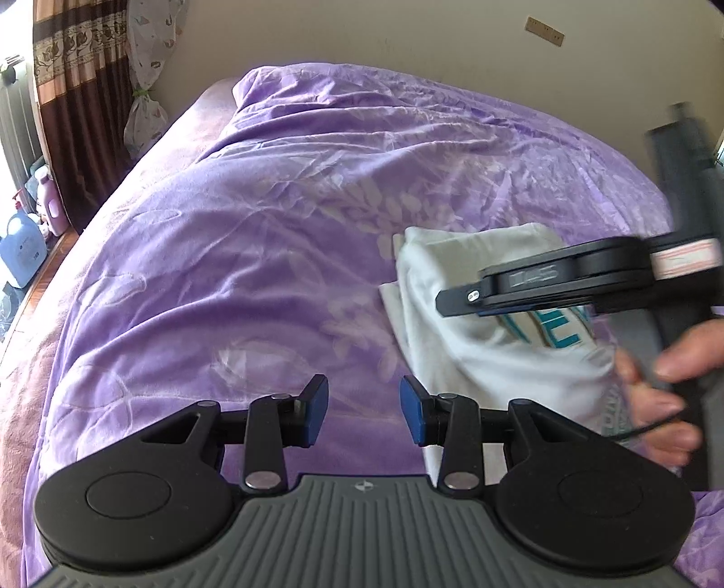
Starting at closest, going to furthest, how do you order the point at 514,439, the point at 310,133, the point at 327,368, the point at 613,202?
the point at 514,439, the point at 327,368, the point at 310,133, the point at 613,202

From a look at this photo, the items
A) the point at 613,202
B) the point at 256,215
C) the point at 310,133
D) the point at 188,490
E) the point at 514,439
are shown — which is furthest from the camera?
the point at 613,202

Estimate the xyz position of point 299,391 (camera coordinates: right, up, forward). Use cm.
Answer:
(-4.6, -6.3, 23.3)

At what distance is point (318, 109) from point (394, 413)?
0.486 metres

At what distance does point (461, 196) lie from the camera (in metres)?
0.456

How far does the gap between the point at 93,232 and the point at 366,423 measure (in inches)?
20.31

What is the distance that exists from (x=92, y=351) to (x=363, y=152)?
1.354 ft

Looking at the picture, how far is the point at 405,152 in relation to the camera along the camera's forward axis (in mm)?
459

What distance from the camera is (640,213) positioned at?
622 millimetres

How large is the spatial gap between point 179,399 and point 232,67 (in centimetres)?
173.2

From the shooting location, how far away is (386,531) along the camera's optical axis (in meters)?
0.048

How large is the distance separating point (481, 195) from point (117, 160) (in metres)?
1.484

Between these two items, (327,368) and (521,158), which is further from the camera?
(521,158)

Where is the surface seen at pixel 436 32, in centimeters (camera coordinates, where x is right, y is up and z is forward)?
(36.2, 133.5, 124.2)

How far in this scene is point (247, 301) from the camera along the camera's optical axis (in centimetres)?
25.7

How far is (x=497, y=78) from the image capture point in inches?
55.10

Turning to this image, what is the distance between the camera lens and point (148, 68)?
41.68 inches

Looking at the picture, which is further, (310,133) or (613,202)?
(613,202)

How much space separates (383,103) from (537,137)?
1.661ft

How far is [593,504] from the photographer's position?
1.77 inches

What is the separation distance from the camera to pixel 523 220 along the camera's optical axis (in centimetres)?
46.5

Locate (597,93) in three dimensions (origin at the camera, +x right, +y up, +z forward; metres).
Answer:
(1.411, 1.261, 1.367)
